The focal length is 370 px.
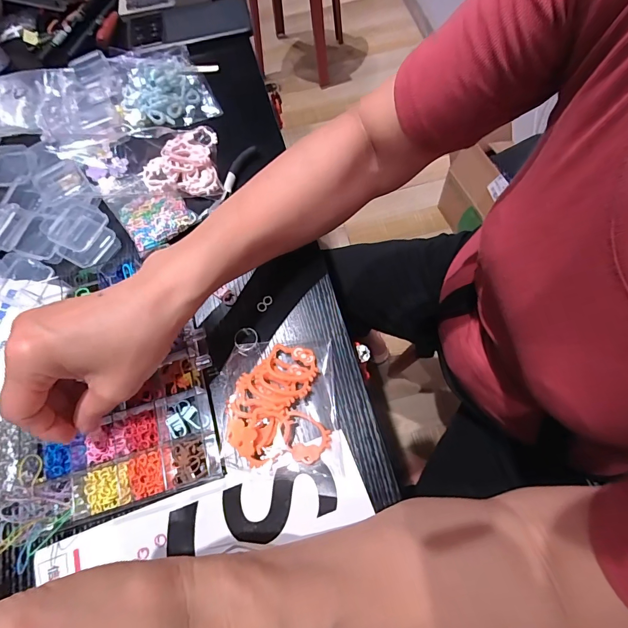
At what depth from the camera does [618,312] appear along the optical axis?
22.0 cm

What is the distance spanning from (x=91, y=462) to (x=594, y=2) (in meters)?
0.434

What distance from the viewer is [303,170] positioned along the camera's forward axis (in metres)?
0.292

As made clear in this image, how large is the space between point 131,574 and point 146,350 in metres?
0.125

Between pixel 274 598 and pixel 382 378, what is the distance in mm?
926

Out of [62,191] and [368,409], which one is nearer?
[368,409]

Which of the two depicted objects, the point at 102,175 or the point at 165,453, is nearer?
the point at 165,453

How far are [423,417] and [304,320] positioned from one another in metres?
0.798

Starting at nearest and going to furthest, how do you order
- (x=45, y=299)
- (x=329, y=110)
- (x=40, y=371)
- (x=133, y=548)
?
1. (x=40, y=371)
2. (x=133, y=548)
3. (x=45, y=299)
4. (x=329, y=110)

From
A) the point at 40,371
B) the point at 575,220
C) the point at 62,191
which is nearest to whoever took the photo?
the point at 40,371

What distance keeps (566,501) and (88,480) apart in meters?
0.338

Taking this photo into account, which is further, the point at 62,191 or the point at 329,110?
the point at 329,110

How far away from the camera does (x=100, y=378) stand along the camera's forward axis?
0.763 ft

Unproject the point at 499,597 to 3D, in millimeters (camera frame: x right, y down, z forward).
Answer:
(105, 161, 211)

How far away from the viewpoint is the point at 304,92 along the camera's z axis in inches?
55.66

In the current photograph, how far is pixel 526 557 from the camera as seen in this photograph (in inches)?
8.84

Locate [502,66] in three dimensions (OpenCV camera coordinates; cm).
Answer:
(11.7, -15.5, 23.2)

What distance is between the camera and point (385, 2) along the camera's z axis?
1533 mm

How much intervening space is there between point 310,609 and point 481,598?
10.6cm

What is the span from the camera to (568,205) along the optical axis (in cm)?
23.9

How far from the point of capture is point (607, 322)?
0.744 feet

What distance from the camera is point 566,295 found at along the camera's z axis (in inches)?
9.87

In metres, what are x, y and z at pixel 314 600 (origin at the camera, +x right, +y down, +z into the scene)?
(0.000, 0.132, 0.172)
